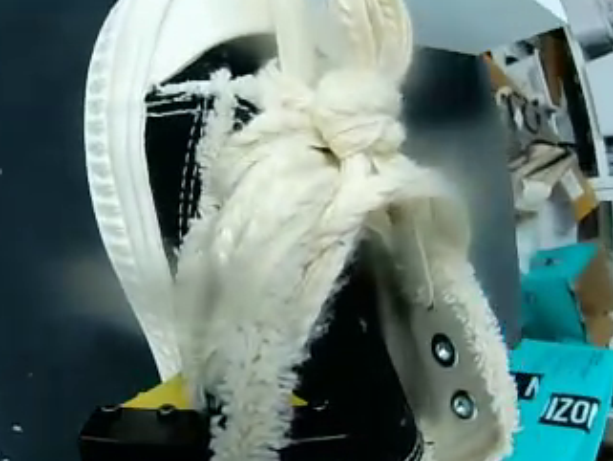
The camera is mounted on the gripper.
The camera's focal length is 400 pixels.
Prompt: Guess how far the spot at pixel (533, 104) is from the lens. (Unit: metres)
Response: I'd estimate 1.577 m.

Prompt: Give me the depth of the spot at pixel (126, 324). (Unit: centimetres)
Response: 20.0 cm.

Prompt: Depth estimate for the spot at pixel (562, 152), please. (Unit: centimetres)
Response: It's roughly 138.4 cm from the lens.

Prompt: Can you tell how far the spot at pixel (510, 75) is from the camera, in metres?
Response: Approximately 1.865 m.

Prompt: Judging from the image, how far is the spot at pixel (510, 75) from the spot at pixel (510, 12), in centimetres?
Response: ~193.2 cm

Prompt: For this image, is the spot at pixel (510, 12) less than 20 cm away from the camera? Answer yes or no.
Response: No

